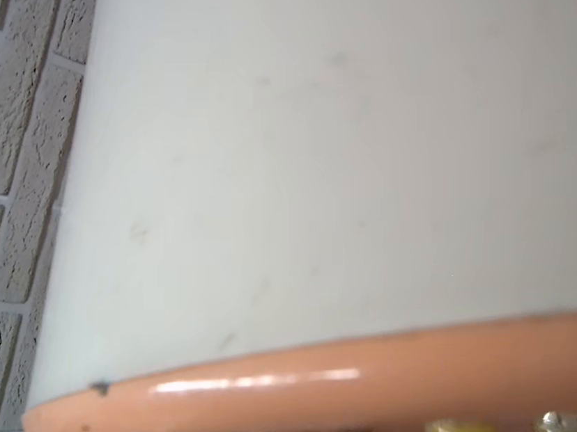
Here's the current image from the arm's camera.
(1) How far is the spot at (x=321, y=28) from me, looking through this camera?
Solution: 71 millimeters.
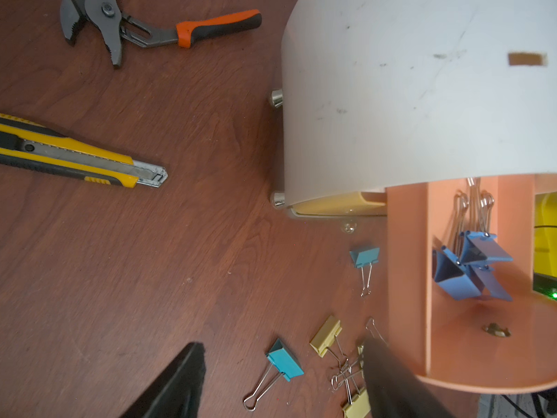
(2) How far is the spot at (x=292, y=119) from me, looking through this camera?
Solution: 218 millimeters.
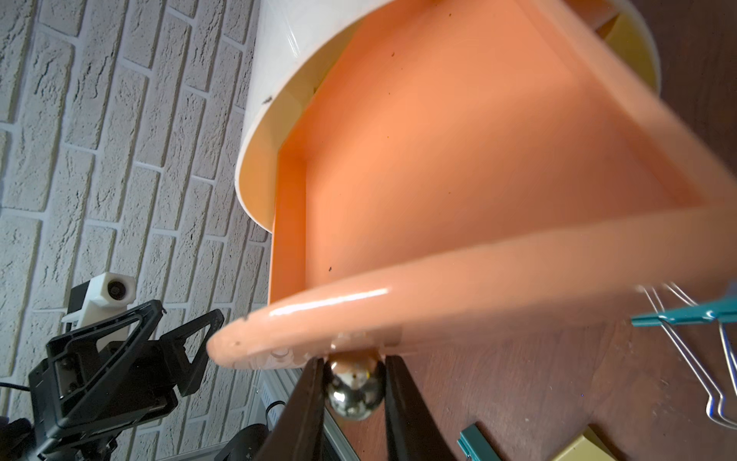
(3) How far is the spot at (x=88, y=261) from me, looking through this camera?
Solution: 449 millimeters.
